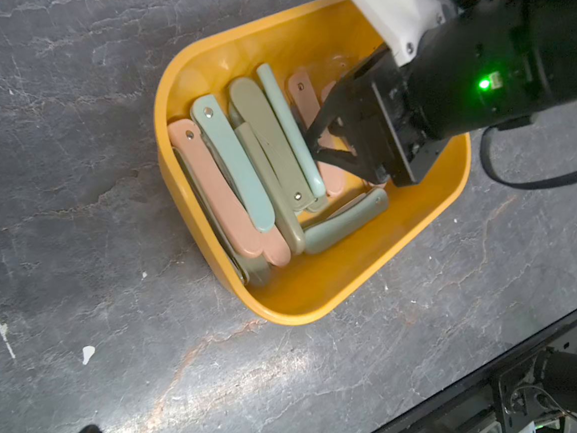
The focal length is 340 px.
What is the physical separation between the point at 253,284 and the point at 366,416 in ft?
0.546

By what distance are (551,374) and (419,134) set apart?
1.218ft

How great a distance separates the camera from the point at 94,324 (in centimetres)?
19.6

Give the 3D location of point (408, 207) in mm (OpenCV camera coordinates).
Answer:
(98, -5, 289)

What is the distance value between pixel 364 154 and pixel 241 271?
0.105 meters

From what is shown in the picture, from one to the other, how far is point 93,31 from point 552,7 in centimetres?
24.5

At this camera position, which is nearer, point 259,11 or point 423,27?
point 423,27

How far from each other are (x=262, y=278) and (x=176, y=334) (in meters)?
0.070

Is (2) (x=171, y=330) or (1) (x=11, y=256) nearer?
(1) (x=11, y=256)

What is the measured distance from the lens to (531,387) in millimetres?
395

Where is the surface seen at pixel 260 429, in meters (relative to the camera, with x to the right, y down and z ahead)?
(-0.022, 0.152, 0.241)

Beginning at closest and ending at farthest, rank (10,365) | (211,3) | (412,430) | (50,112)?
(10,365)
(50,112)
(211,3)
(412,430)

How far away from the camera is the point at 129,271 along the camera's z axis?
0.211m

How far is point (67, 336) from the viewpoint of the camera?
0.187m

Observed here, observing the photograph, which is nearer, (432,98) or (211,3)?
(432,98)

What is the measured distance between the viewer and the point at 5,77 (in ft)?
0.628

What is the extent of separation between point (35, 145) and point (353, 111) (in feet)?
0.626

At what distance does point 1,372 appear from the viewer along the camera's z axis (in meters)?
0.169

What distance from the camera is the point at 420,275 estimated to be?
0.351 metres

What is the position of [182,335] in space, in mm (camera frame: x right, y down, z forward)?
(-74, 78, 222)

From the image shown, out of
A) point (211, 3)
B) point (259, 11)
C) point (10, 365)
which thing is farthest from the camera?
point (259, 11)

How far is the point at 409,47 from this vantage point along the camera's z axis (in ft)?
0.643

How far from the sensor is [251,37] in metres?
0.207
